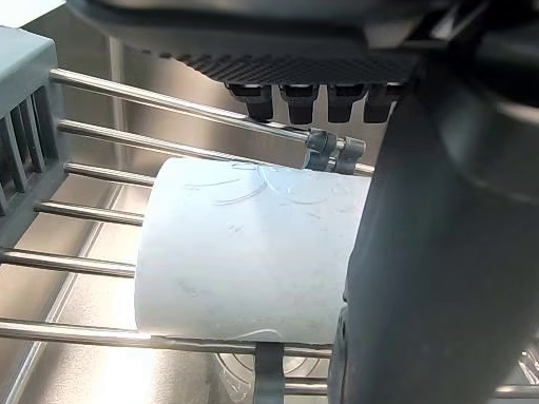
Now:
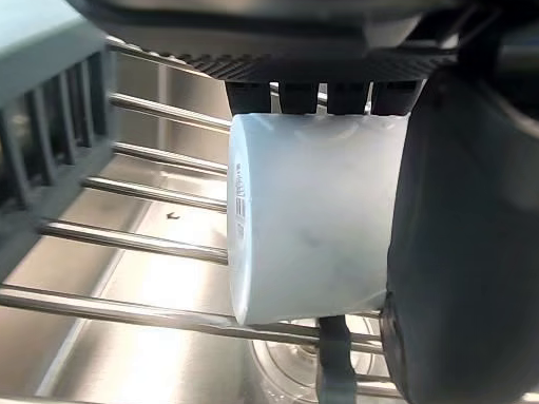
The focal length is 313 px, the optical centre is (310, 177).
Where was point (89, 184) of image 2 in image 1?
[41, 208]
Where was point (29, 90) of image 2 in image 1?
out of view
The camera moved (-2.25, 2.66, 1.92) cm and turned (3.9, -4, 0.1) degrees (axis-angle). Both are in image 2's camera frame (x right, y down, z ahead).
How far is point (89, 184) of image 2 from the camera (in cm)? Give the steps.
In image 1: (41, 208)
Lens distortion: small
Without the rotation = (41, 208) rotated by (-3.9, 4, -0.1) degrees = (75, 228)
Disparity in y = 228 − 184 = 44 px
Pixels from centre = 228 − 177 = 51 px
Depth = (focal length × move down − pixels from centre × move ahead) / disparity = (313 × 2.66 − 51 × 1.92) / 44 = (832.58 − 97.92) / 44 = 734.66 / 44 = 16.7 cm
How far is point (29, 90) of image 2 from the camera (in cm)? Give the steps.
In image 1: out of view, so can't triangulate
Depth by eye ≈ 11.9 cm
